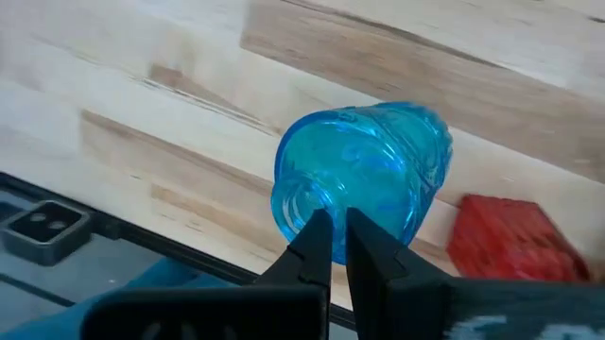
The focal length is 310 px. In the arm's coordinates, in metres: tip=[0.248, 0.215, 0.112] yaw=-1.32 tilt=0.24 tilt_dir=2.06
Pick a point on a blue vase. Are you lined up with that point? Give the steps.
Blue vase: pixel (359, 175)
Spot straight below the gripper: (362, 129)
Error right in the image: about 0.005 m
Error up in the image: about 0.013 m, ignoring height (the point only appears below the landing spot because of the viewpoint)
Image right, in the arm's axes = (cos(yaw), sin(yaw)) = (cos(-1.32), sin(-1.32)) = (0.248, -0.969)
Image up, in the arm's axes = (-sin(yaw), cos(yaw)) = (0.969, 0.248)
Move = error right * image right + error up * image up = 0.005 * (0.248, -0.969) + 0.013 * (0.969, 0.248) = (0.014, -0.002) m
Target = tip + move = (0.248, 0.215) + (0.014, -0.002) = (0.262, 0.213) m
Length of the move = sqrt(0.014^2 + (-0.002)^2) = 0.014 m
Lined up (within 0.02 m)? 0.014 < 0.02, so yes
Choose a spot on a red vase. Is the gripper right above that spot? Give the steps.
Red vase: pixel (511, 240)
Spot straight below the gripper: (362, 129)
Error right in the image: about 0.094 m
Error up in the image: about -0.049 m
Image right, in the arm's axes = (cos(yaw), sin(yaw)) = (cos(-1.32), sin(-1.32)) = (0.248, -0.969)
Image up, in the arm's axes = (-sin(yaw), cos(yaw)) = (0.969, 0.248)
Move = error right * image right + error up * image up = 0.094 * (0.248, -0.969) + (-0.049) * (0.969, 0.248) = (-0.024, -0.103) m
Target = tip + move = (0.248, 0.215) + (-0.024, -0.103) = (0.224, 0.112) m
Length of the move = sqrt((-0.024)^2 + (-0.103)^2) = 0.106 m
Lined up (within 0.02 m)? 0.106 >= 0.02, so no
